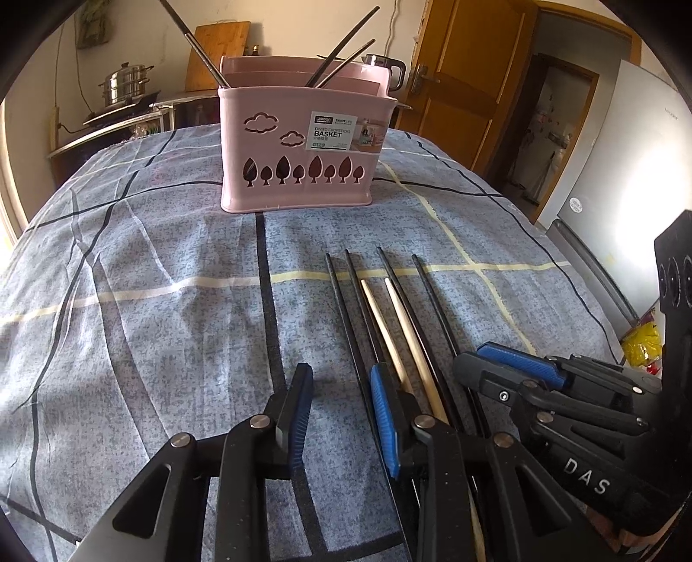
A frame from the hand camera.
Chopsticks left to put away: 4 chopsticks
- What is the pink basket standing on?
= The pink basket is standing on a table covered with a cloth.
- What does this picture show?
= Black gripper jaws with blue pads reach over a cloth-covered table where several chopsticks lie in front of a pink basket holding a few more, with a wooden door and kitchen items behind.
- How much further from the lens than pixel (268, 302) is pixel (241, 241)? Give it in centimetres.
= 3.1
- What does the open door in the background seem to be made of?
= It seems to be made of wood.
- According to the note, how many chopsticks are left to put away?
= 4 chopsticks
